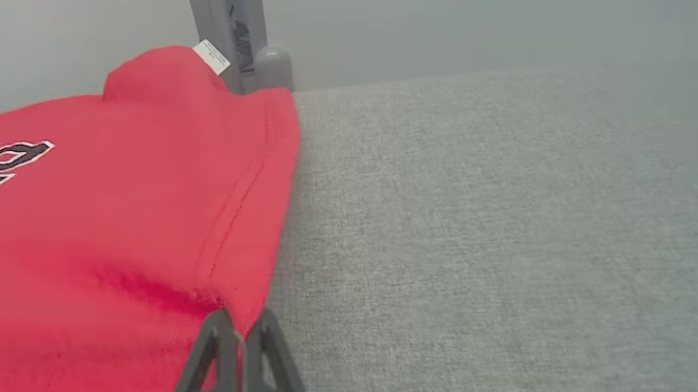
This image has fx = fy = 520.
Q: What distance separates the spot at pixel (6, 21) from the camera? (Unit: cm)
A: 49.9 cm
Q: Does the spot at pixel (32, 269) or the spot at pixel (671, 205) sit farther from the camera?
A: The spot at pixel (671, 205)
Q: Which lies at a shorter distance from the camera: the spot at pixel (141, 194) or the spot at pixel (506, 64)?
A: The spot at pixel (141, 194)
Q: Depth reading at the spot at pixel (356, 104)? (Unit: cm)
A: 29.6 cm
